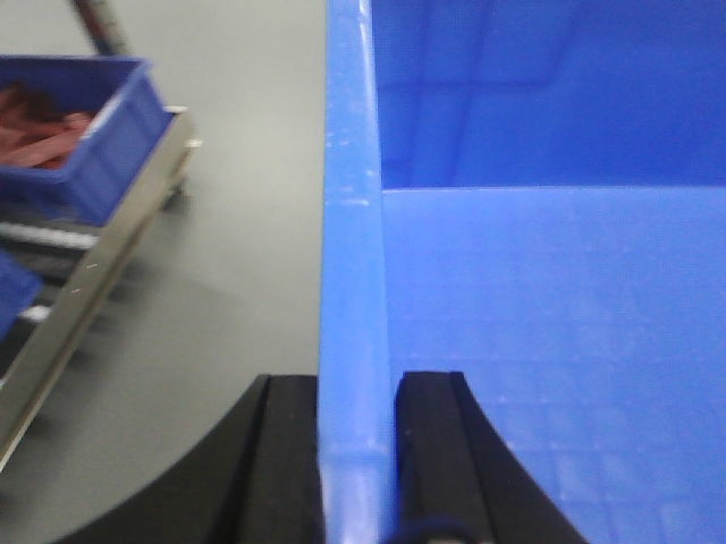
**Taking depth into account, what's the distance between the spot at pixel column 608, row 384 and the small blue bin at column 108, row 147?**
Roughly 105.2 cm

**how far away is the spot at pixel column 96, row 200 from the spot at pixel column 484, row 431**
Roughly 113.5 cm

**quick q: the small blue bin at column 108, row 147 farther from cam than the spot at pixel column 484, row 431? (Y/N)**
Y

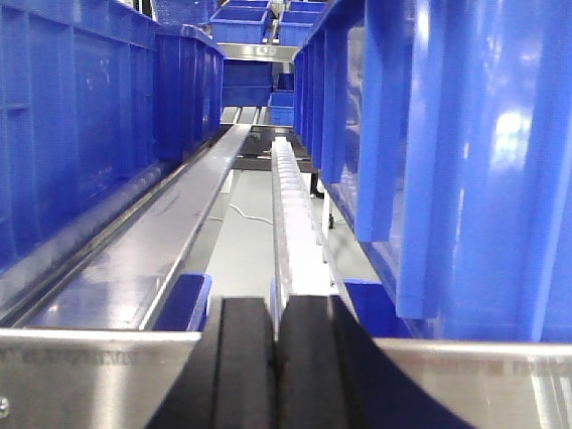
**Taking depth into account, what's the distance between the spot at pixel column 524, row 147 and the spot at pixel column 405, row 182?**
Roughly 4.9 cm

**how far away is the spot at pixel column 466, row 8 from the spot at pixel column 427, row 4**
Roughly 2.2 cm

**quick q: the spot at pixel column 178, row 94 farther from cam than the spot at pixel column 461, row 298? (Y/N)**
Y

